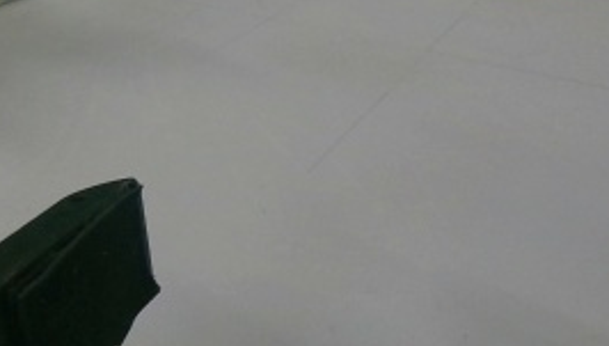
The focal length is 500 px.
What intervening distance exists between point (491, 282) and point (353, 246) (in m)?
0.050

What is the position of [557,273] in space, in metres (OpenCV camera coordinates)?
(0.088, 0.035, 0.164)

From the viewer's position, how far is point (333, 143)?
9.16 inches

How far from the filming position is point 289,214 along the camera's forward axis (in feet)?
0.647

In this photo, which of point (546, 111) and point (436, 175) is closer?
point (436, 175)

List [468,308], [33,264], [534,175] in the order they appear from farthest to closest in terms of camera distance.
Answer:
[534,175], [468,308], [33,264]

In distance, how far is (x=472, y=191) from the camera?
200 millimetres

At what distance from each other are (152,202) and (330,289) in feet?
0.284

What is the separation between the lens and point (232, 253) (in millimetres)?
184

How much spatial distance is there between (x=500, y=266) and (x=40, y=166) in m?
0.201

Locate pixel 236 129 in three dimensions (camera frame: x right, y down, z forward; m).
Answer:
(-0.032, -0.021, 0.247)

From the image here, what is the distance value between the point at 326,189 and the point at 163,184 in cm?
6.9

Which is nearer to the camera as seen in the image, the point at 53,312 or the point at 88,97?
the point at 53,312

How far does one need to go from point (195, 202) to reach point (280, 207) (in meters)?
0.035

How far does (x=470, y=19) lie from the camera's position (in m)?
0.333

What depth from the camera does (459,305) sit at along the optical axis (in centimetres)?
15.8

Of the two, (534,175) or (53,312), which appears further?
(534,175)

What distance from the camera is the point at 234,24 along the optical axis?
348 mm

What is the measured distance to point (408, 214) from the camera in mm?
192

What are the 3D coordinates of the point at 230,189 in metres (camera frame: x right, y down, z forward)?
(-0.031, 0.007, 0.212)

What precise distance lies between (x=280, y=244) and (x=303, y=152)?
57mm

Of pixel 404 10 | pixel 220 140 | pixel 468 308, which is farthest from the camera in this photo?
pixel 404 10

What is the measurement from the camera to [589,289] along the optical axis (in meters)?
0.158
